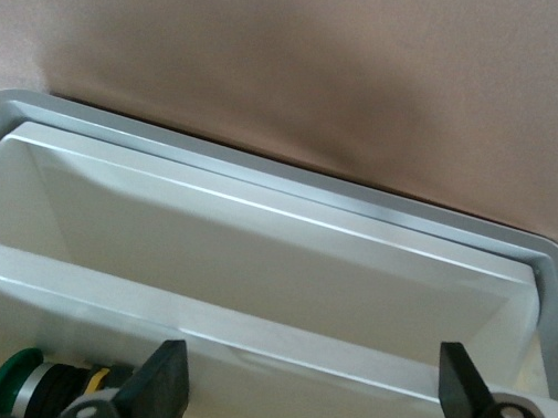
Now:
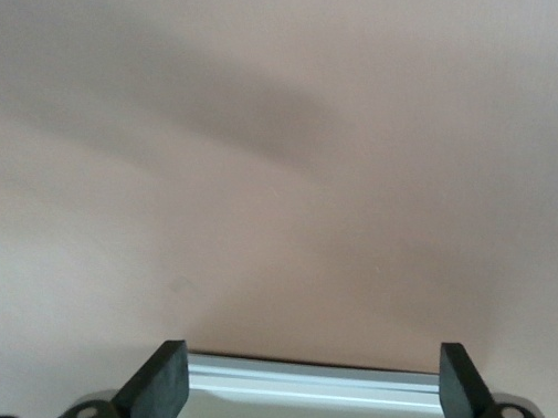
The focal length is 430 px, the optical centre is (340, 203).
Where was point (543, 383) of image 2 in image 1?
out of view
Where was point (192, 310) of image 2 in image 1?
out of view
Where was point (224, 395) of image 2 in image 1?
[93, 173]
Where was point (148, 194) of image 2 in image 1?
out of view
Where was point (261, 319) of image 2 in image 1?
[168, 27]
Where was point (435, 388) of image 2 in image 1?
[481, 243]
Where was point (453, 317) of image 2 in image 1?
out of view
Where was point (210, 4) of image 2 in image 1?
out of view
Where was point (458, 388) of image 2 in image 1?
on the gripper
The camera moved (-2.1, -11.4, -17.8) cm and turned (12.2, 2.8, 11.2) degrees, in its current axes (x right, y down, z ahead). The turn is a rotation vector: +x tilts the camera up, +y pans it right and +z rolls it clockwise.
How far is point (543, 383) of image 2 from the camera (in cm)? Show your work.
Same point in image 1: out of view, so can't triangulate
Estimated depth ≈ 38.6 cm
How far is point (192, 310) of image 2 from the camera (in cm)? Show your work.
Same point in image 1: out of view, so can't triangulate
Estimated depth ≈ 35.4 cm
